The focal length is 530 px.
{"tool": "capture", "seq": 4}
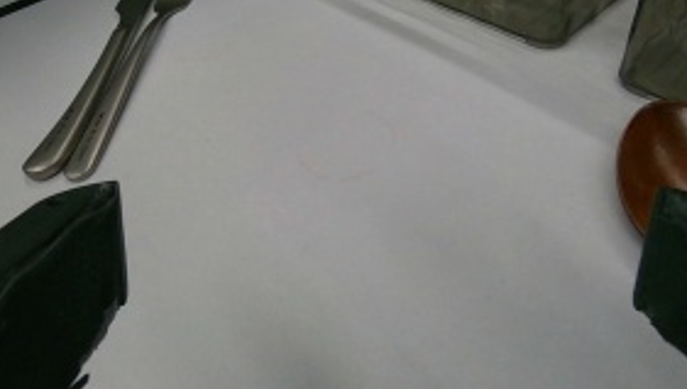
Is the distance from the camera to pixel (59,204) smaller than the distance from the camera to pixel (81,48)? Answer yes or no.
Yes.

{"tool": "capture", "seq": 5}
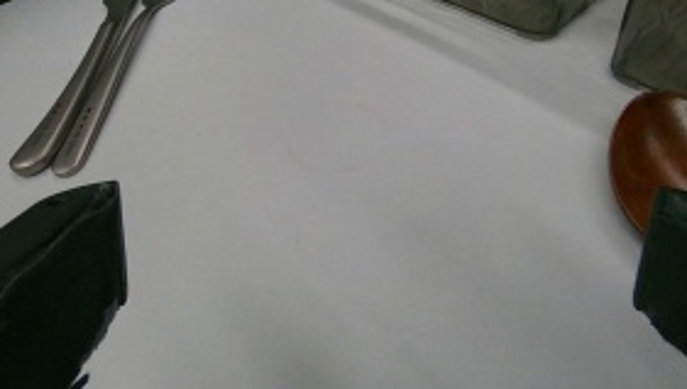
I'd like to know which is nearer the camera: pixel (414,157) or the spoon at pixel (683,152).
The spoon at pixel (683,152).

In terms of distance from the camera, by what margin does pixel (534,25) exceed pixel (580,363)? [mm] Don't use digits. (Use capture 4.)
Eighty-four millimetres.

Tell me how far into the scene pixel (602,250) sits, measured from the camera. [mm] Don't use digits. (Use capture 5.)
One hundred sixty-four millimetres.

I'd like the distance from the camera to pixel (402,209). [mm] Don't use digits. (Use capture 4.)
One hundred eighty-nine millimetres.

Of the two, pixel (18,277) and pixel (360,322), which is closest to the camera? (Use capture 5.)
Pixel (18,277).

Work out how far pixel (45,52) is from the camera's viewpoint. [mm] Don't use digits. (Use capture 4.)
Two hundred ninety-eight millimetres.

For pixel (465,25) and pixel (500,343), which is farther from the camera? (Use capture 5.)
Pixel (465,25).

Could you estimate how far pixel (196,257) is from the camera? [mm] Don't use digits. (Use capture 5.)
One hundred eighty-three millimetres.

